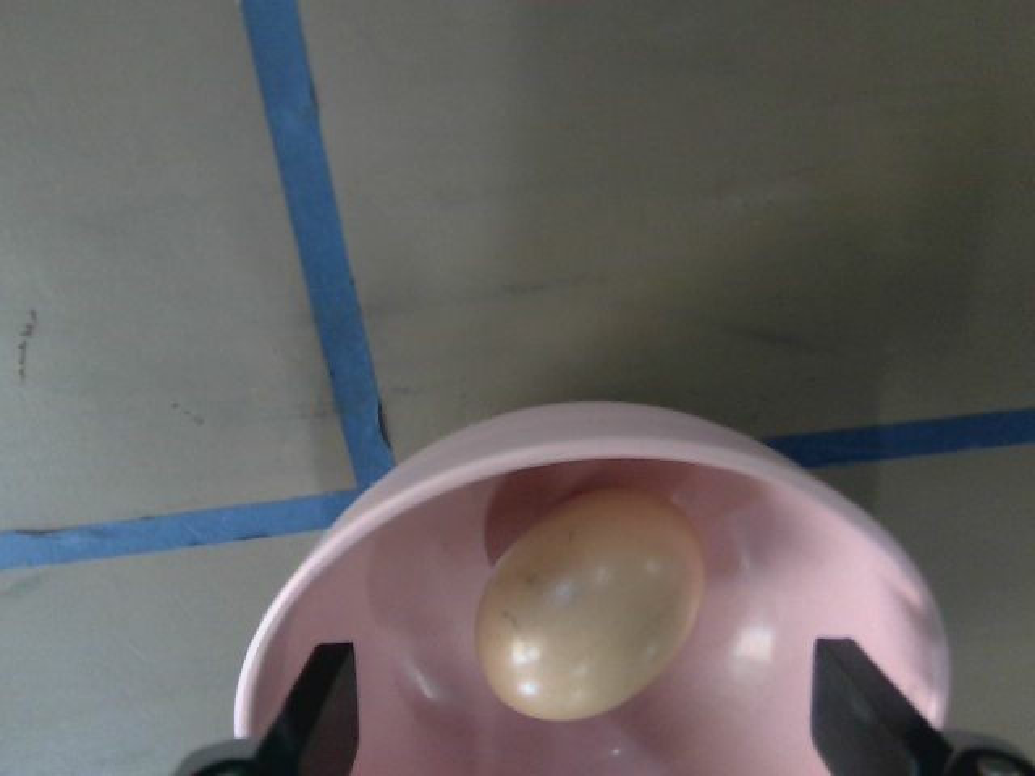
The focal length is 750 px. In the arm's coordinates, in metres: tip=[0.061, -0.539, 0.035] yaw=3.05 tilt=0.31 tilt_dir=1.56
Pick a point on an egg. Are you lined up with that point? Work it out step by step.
Egg: pixel (591, 598)
Spot straight below the gripper: (577, 641)
Error right in the picture ~ 0.002 m
Error up in the picture ~ 0.008 m
Picture right, in the arm's axes = (cos(yaw), sin(yaw)) = (cos(3.05), sin(3.05)) = (-0.996, 0.091)
Picture up, in the arm's axes = (-sin(yaw), cos(yaw)) = (-0.091, -0.996)
Move = error right * picture right + error up * picture up = 0.002 * (-0.996, 0.091) + 0.008 * (-0.091, -0.996) = (-0.003, -0.008) m
Target = tip + move = (0.061, -0.539) + (-0.003, -0.008) = (0.058, -0.547) m
Distance to move = sqrt((-0.003)**2 + (-0.008)**2) = 0.009 m
Lined up (within 0.02 m)? 0.009 < 0.02, so yes
